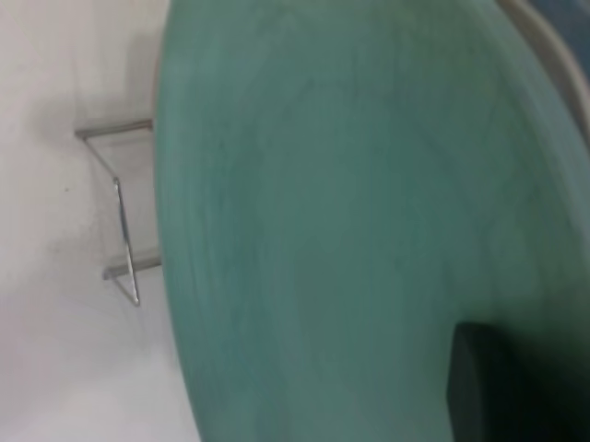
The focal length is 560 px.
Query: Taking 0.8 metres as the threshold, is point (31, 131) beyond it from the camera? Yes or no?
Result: No.
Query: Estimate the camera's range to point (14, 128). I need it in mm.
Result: Maybe 317 millimetres.
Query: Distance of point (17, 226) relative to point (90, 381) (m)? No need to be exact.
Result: Approximately 0.11 metres.
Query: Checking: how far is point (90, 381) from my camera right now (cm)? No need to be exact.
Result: 36 centimetres from the camera.
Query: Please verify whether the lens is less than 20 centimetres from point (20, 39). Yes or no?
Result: No.
